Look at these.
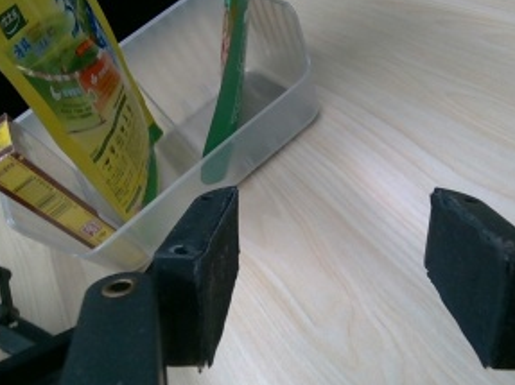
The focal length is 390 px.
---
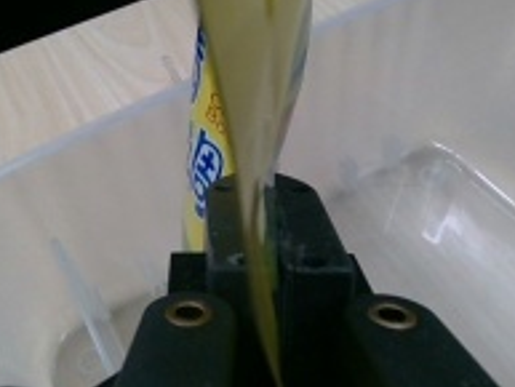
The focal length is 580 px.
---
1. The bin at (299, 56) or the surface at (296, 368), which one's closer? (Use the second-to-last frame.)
The surface at (296, 368)
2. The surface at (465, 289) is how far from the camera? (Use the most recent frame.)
9.8 inches
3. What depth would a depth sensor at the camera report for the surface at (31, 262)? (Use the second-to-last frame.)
14.8 inches
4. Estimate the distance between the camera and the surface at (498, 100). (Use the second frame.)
10.0 inches
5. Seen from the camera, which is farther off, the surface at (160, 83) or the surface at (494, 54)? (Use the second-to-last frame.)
The surface at (160, 83)
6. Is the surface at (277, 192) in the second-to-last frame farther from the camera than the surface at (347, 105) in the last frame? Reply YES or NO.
YES
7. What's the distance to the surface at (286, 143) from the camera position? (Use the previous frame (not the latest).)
12.9 inches
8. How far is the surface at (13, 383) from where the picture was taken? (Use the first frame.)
2.6 inches
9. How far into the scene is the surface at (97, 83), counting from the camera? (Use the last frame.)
13.2 inches
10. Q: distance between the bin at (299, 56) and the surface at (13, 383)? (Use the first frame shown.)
11.6 inches
